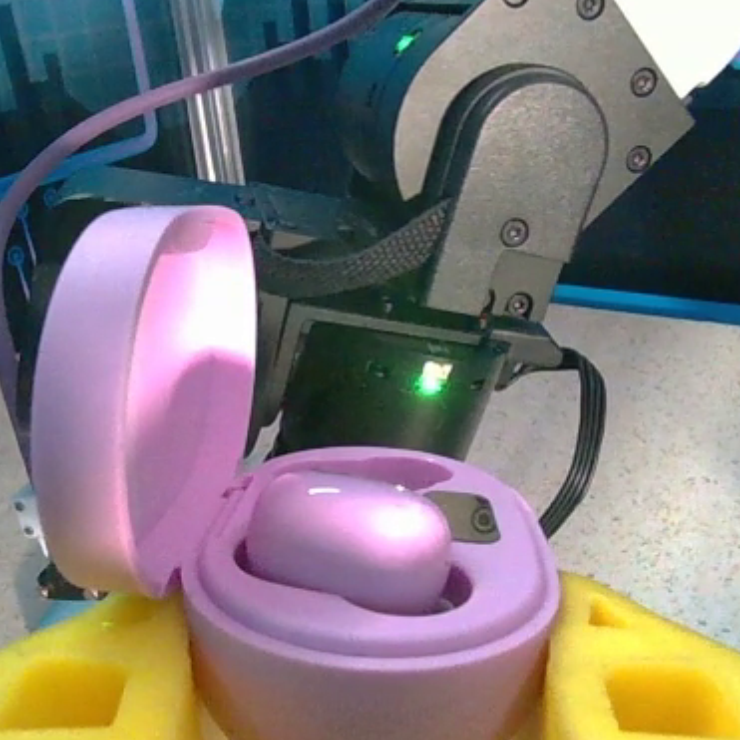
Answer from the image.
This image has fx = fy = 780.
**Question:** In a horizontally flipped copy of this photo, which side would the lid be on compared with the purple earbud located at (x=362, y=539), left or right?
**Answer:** Right.

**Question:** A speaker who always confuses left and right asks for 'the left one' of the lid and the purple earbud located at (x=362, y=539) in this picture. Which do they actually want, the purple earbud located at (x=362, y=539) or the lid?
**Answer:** The purple earbud.

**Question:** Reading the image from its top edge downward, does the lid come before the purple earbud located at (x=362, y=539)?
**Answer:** Yes.

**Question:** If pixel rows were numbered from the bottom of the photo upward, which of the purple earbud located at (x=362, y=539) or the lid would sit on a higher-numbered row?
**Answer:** The lid.

